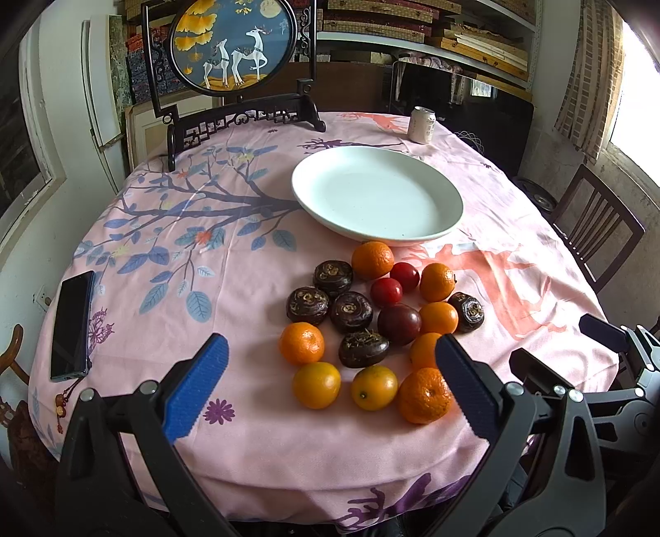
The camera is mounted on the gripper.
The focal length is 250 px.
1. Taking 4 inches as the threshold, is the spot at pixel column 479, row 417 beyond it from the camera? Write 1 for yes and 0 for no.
0
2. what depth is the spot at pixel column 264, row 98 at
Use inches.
20.0 inches.
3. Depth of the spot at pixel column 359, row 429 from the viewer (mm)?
164 millimeters.
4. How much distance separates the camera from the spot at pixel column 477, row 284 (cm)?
26.7 centimeters.
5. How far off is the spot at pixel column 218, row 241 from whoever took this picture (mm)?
299 millimeters.
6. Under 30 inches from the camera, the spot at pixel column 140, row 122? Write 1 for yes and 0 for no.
0
